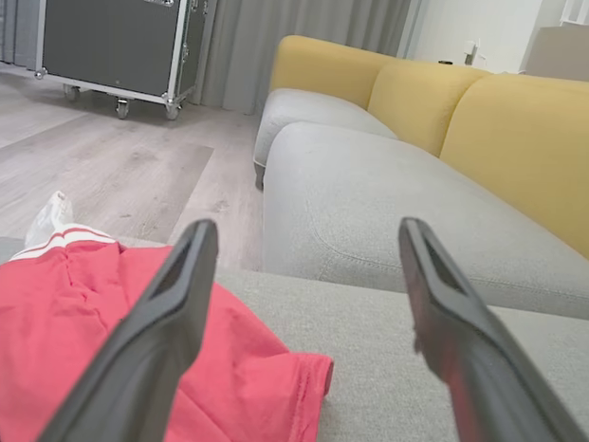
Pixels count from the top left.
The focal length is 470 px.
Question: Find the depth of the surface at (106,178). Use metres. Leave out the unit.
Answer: 1.63

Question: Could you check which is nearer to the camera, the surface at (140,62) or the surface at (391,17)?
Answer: surface at (140,62)

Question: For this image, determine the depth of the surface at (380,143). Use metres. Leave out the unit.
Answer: 1.41

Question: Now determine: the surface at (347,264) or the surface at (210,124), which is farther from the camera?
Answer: surface at (210,124)

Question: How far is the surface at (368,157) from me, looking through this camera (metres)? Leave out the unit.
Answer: 1.14

